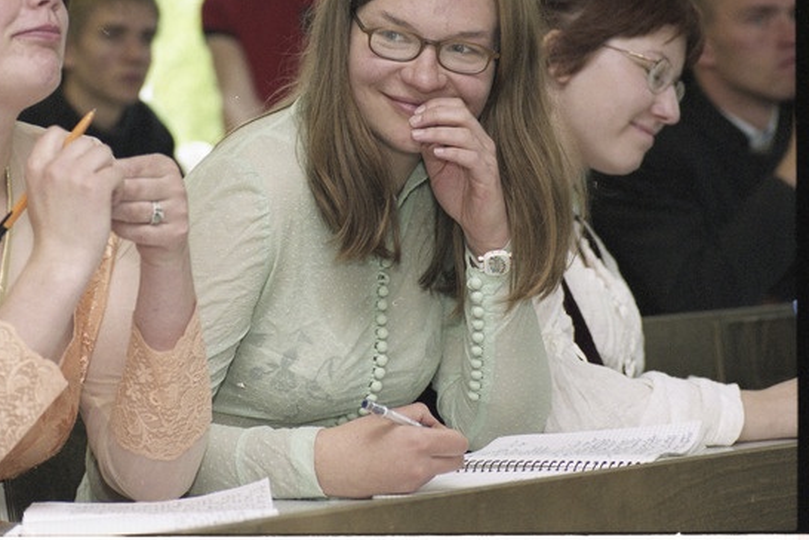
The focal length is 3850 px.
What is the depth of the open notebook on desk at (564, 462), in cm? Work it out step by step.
Opposite edges: (431, 480), (705, 444)
Real size ≈ 24.5 cm
Size in pixels = √((705 − 431)² + (480 − 444)²) = 276 px
Distance = focal length × real size / size in pixels = 3850 × 24.5 / 276 = 341.8 cm
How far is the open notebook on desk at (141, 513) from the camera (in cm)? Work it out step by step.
Opposite edges: (7, 532), (274, 503)
Real size ≈ 22.2 cm
Size in pixels = √((274 − 7)² + (532 − 503)²) = 269 px
Distance = focal length × real size / size in pixels = 3850 × 22.2 / 269 = 317.7 cm
